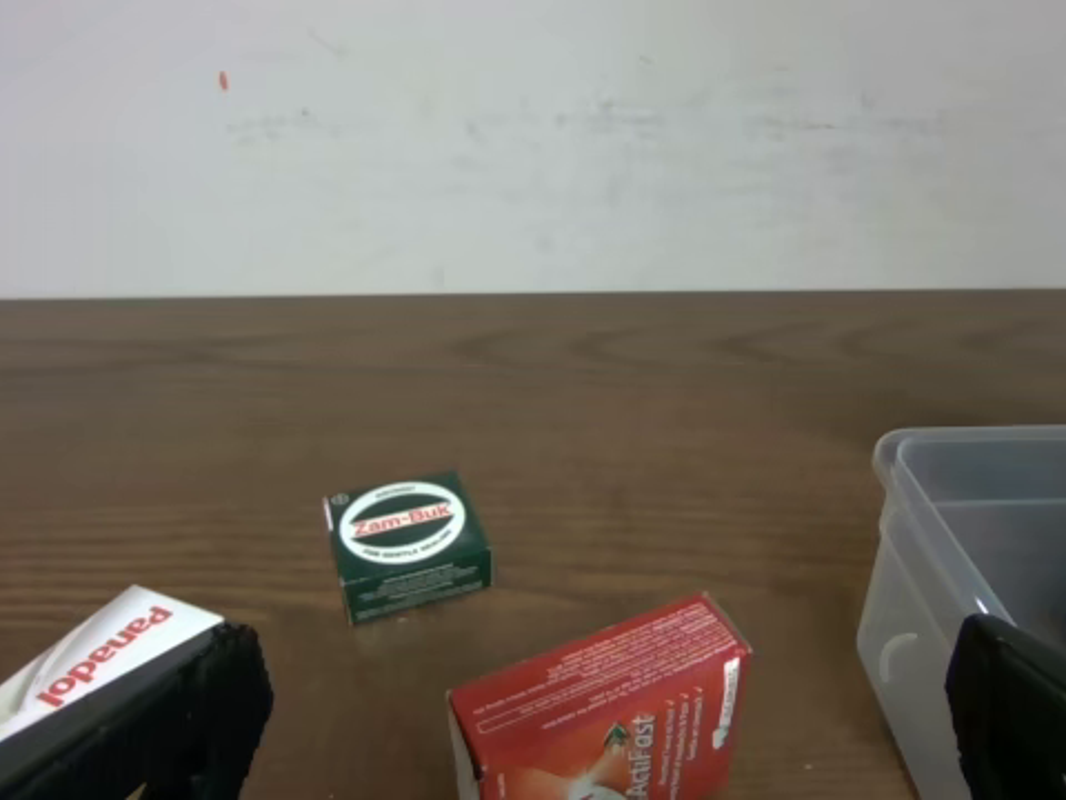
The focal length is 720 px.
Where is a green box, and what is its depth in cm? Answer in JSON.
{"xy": [411, 547], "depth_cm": 31.3}
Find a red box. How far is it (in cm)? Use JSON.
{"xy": [598, 723], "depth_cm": 19.5}
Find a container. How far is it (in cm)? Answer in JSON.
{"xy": [1033, 510], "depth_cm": 29.1}
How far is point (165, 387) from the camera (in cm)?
47.0
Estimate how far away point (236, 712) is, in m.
0.09
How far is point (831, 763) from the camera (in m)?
0.26
